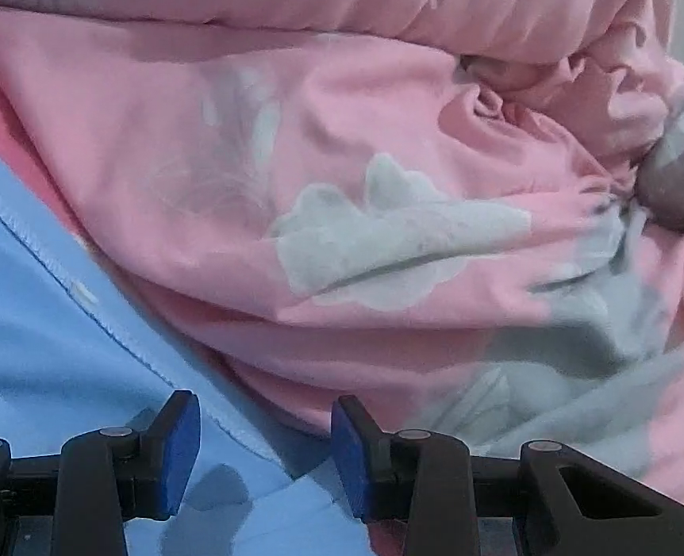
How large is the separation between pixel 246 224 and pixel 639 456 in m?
0.20

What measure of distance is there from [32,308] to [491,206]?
16.2 centimetres

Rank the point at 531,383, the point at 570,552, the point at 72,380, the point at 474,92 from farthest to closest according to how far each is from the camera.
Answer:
the point at 474,92 > the point at 531,383 > the point at 72,380 > the point at 570,552

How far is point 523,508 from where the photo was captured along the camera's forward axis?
0.09 meters

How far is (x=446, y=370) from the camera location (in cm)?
19.7

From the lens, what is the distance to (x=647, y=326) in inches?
9.97

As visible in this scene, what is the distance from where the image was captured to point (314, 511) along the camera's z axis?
0.19 metres

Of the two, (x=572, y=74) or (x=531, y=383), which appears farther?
(x=572, y=74)

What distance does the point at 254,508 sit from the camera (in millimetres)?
165

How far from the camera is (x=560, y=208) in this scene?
0.855 feet

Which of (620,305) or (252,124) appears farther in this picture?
(620,305)

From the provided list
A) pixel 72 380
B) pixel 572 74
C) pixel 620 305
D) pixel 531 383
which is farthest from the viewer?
pixel 572 74

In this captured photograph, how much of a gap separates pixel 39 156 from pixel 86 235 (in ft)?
0.11

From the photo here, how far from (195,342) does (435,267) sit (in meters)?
0.08

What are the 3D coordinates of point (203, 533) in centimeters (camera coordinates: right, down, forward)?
(-3.5, 6.7, 14.3)

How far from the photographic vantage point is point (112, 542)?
6.6cm

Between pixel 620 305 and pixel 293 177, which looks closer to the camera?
pixel 293 177

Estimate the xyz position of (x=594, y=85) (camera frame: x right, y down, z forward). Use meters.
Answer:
(0.157, -0.115, 0.328)

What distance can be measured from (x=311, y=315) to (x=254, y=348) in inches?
0.87

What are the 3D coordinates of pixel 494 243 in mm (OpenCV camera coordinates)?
(56, -12, 211)

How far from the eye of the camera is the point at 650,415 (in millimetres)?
240

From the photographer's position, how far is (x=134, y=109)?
0.19 meters

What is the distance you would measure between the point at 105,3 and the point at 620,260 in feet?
0.84
